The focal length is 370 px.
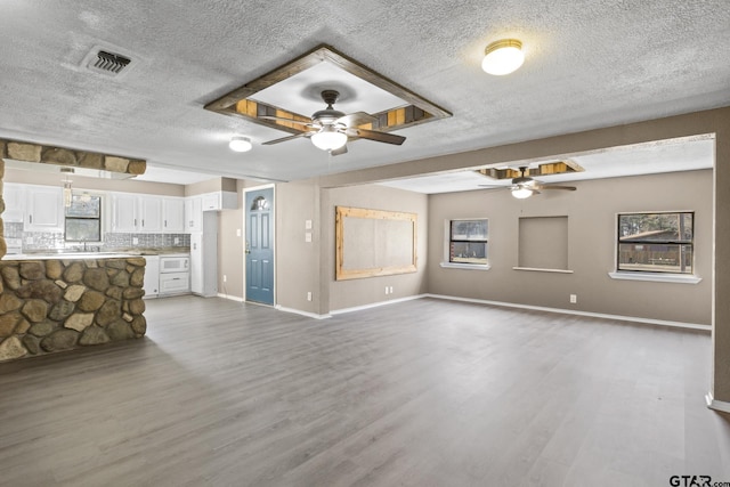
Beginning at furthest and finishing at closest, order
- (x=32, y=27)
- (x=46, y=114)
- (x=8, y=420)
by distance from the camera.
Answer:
(x=46, y=114) → (x=8, y=420) → (x=32, y=27)

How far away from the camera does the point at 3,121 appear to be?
3244 mm

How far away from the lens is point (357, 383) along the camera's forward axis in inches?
128

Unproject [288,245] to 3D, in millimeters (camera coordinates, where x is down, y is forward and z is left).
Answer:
(41, 6598, 1376)

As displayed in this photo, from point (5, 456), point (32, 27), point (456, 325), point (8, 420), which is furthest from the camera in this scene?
point (456, 325)

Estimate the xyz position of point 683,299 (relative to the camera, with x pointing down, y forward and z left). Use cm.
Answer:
(83, 547, -473)

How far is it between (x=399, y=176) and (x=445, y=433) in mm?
3291

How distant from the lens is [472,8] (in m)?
1.65

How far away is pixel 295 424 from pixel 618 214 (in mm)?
6059

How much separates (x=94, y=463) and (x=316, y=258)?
418cm

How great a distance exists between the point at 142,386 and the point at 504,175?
5620mm

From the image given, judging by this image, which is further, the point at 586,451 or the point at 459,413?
the point at 459,413

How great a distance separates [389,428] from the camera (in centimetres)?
249

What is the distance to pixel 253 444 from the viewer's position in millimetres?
2285

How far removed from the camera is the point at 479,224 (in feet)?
25.8

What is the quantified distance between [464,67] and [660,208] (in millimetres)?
5206

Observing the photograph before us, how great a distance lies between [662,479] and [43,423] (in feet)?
12.5

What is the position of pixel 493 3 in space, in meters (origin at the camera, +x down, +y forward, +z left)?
(-1.05, 1.62, -0.56)

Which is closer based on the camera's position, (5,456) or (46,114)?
(5,456)

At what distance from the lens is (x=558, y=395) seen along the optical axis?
3035 mm

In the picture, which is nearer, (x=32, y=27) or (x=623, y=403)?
(x=32, y=27)

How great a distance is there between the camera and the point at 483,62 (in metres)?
2.03

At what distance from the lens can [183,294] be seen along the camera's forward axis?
823cm
